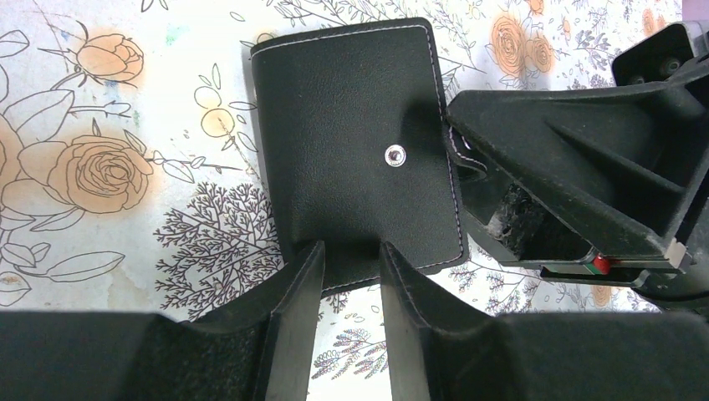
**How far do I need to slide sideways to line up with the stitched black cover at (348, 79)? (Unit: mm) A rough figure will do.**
1 mm to the left

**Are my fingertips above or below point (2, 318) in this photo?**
above

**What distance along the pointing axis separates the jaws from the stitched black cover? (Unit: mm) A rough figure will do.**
48 mm

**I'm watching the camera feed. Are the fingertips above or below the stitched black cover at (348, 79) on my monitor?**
below

